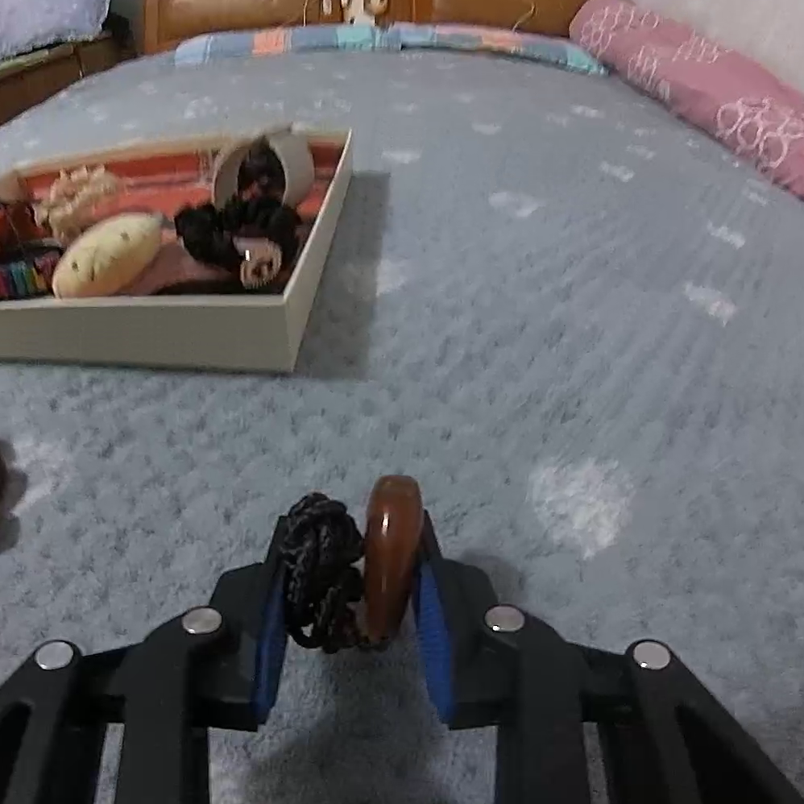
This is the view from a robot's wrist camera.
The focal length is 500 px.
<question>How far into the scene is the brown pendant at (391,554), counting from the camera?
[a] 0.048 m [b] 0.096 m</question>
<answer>b</answer>
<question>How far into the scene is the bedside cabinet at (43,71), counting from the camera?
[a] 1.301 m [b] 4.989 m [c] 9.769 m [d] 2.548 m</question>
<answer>a</answer>
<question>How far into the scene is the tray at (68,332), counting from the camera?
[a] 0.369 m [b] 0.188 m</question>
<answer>b</answer>
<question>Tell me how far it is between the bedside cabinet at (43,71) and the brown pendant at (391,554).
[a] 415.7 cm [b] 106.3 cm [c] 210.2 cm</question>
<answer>c</answer>
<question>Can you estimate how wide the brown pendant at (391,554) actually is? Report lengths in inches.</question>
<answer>0.4 in</answer>
